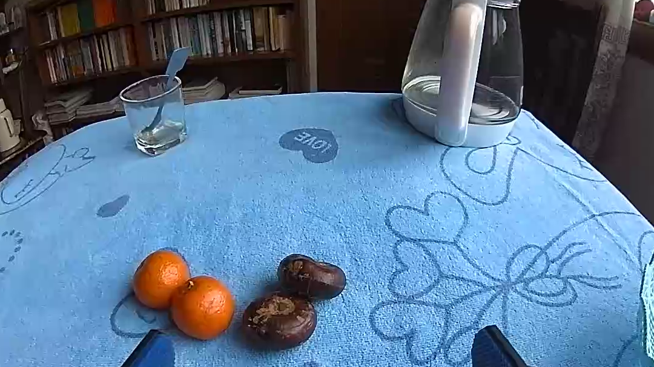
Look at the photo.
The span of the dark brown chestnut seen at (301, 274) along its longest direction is 43 millimeters.
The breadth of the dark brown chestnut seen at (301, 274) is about 23 millimeters.
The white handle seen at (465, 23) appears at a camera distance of 283 millimeters.
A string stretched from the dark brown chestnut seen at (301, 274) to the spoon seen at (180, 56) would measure 260 millimeters.
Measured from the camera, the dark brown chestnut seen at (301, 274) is 219 millimeters away.
